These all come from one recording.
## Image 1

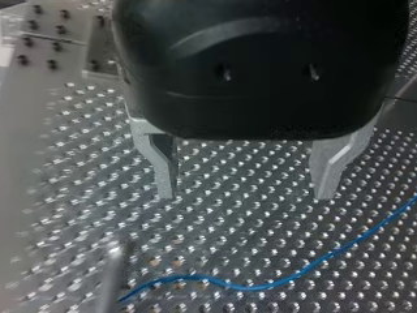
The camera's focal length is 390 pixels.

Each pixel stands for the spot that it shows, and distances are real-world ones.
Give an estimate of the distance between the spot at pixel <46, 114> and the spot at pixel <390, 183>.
387 millimeters

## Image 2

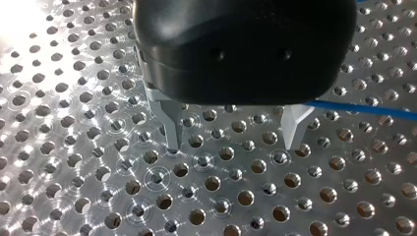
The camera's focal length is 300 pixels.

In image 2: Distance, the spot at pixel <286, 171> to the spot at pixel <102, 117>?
119 millimeters

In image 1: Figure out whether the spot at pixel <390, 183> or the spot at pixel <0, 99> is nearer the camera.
the spot at pixel <0, 99>

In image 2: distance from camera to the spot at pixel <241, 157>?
177 millimeters

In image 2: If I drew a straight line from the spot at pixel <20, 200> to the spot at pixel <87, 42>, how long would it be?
117 millimeters

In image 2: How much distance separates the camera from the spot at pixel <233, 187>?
168 millimeters

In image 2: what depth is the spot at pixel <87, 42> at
222 millimeters

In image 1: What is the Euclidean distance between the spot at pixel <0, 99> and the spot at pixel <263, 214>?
277 millimeters

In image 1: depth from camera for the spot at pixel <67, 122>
390 millimeters

